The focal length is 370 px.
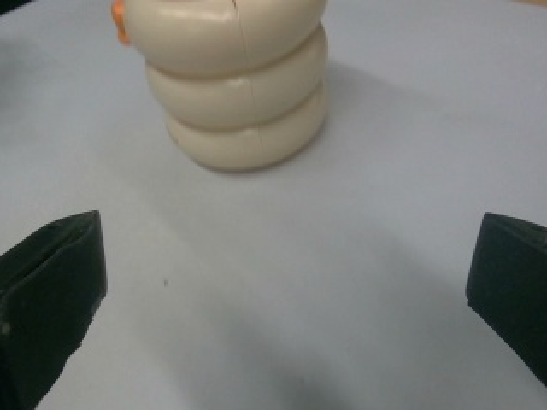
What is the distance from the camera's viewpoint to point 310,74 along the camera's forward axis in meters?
0.186

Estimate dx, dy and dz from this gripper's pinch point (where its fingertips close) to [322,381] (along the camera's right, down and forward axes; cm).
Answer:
(1.8, 6.3, 3.5)

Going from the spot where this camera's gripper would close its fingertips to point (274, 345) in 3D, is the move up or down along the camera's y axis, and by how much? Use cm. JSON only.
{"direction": "down", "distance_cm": 5.3}

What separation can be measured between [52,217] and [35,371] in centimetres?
18.3

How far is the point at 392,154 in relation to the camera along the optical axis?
0.217m

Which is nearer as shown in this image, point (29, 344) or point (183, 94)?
point (29, 344)

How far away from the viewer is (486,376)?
0.144 m

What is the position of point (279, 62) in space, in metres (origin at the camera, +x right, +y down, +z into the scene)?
(0.002, -0.066, 0.172)

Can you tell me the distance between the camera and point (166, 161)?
23.5 cm

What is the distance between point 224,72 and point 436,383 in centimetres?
15.4

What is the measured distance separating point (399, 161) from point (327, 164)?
4.0 centimetres

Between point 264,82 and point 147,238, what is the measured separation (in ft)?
0.337

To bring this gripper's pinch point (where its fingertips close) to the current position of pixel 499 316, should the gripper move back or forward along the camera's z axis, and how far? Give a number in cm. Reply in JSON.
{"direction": "back", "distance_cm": 2.9}

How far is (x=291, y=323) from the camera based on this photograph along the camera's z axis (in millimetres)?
163

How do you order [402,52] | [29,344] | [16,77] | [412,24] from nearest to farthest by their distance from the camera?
[29,344] → [402,52] → [412,24] → [16,77]

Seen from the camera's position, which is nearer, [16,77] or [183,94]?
[183,94]

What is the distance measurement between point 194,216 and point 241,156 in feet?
0.140

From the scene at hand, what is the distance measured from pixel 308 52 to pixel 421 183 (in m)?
0.090

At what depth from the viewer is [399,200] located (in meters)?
0.197

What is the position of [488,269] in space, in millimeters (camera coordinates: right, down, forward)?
(47, 14, 85)

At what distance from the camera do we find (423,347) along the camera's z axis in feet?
0.500

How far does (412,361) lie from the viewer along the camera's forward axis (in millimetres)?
150

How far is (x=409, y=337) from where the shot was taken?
155 millimetres

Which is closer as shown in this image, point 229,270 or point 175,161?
point 229,270

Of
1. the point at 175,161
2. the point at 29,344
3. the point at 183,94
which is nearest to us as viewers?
the point at 29,344

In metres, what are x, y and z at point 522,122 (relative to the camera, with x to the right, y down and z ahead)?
(0.141, -0.047, 0.221)

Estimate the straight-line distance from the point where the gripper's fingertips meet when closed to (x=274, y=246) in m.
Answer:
0.077
